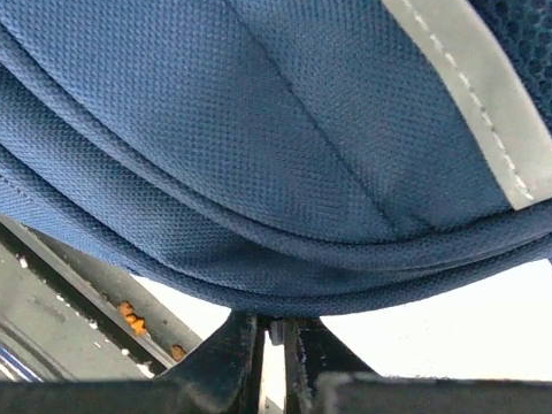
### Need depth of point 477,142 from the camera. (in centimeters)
8.5

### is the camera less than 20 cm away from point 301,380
Yes

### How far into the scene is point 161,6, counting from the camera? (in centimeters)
8.4

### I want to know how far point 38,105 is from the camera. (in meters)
0.091

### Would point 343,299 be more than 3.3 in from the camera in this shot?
Yes

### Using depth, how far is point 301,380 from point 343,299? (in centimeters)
3.5

